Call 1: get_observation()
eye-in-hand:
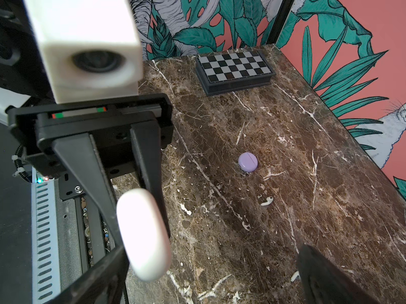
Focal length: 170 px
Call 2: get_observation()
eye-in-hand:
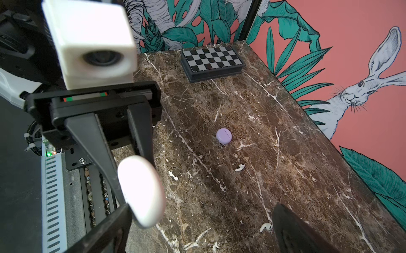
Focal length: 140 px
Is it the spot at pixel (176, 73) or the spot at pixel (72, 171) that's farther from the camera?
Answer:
The spot at pixel (176, 73)
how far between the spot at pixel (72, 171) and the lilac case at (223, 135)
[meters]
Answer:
0.394 metres
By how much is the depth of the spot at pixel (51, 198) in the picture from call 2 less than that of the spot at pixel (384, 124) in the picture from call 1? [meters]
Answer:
0.170 metres
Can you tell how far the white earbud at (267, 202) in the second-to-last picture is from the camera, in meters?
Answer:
0.393 metres
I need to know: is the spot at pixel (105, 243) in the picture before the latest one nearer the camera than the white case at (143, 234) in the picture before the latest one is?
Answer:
No
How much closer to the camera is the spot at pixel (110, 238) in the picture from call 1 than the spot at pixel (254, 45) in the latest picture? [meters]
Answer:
0.412 metres
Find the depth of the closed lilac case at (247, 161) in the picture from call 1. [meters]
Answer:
0.420 metres
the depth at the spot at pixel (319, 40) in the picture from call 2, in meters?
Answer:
0.511 metres
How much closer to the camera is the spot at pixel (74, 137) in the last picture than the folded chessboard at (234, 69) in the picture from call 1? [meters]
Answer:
0.447 metres
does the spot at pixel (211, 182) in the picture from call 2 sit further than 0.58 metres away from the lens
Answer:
No
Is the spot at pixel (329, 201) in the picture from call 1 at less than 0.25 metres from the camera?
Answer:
No
